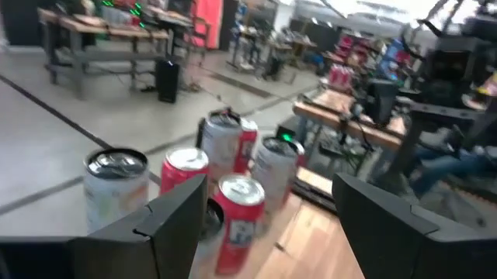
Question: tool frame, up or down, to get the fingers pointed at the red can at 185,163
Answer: Move the gripper down.

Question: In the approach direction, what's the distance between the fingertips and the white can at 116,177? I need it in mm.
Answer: Around 100 mm forward.

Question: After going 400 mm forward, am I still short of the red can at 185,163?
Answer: no

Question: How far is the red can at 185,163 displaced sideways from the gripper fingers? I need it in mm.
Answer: Estimate: 93 mm to the left.

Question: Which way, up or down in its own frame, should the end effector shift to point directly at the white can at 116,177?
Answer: It's down.

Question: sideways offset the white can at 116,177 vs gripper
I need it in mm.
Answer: 128 mm to the left.

